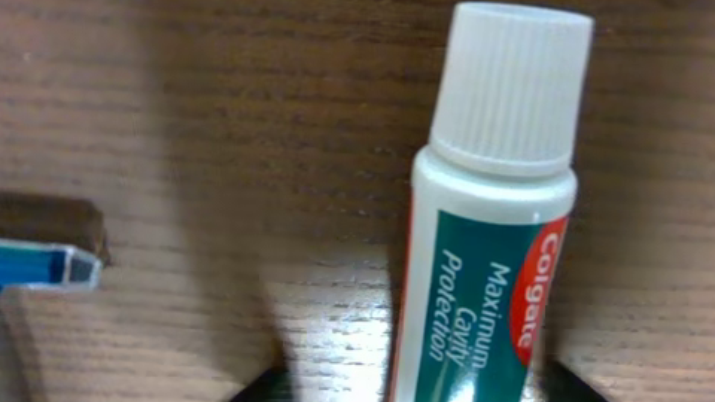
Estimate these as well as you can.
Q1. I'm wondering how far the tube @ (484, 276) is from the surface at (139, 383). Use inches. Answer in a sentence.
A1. The segment joining the surface at (139, 383) and the tube @ (484, 276) has a length of 2.9 in.

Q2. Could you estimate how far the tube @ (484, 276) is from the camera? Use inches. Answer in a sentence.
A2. The tube @ (484, 276) has a depth from the camera of 2.3 in.

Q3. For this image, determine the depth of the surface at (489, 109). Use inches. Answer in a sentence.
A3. From where the picture was taken, the surface at (489, 109) is about 2.2 in away.

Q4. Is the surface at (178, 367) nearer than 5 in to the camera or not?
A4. Yes.

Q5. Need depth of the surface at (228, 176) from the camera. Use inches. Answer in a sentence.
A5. The camera is separated from the surface at (228, 176) by 3.1 in.

